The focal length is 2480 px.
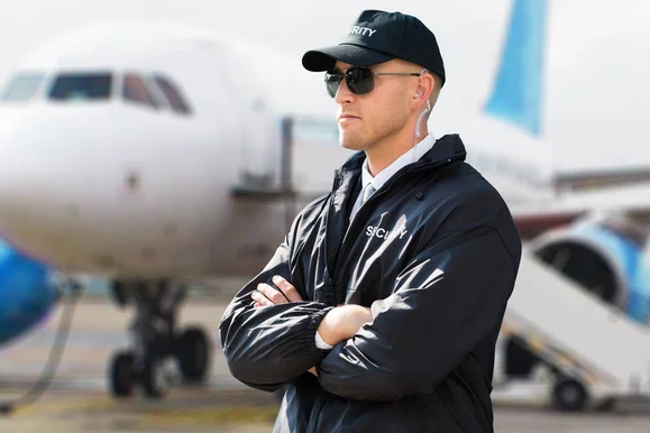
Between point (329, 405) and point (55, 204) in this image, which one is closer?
point (329, 405)

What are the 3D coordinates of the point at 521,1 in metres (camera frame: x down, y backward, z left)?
(-3.50, -40.34, -3.20)

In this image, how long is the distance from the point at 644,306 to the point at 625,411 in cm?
427

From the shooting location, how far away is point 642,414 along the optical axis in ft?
64.2

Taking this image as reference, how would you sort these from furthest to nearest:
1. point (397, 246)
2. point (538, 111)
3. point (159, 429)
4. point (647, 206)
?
1. point (538, 111)
2. point (647, 206)
3. point (159, 429)
4. point (397, 246)

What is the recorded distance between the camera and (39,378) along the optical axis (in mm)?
27313

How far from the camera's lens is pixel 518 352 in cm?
2625

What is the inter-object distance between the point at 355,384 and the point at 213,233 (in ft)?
49.8

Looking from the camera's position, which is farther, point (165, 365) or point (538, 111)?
point (538, 111)

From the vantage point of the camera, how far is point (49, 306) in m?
23.9

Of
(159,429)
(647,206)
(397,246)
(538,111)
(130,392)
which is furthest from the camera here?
(538,111)

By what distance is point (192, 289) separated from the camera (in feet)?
86.1

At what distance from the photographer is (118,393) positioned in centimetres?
2083

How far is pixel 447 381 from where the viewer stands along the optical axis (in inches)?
168

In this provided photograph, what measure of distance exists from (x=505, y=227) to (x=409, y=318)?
12.5 inches

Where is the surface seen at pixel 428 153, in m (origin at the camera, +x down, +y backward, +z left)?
(-0.11, -4.45, -0.19)

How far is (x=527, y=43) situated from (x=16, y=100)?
2259 cm

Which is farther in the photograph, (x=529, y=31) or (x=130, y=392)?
(x=529, y=31)

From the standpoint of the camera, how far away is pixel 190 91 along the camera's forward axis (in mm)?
19046

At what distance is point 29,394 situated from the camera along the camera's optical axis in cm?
2213

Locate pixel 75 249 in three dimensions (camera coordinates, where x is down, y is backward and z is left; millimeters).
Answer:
(239, -17890, 1800)

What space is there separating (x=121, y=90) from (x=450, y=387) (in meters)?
14.3

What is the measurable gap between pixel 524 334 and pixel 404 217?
1507cm
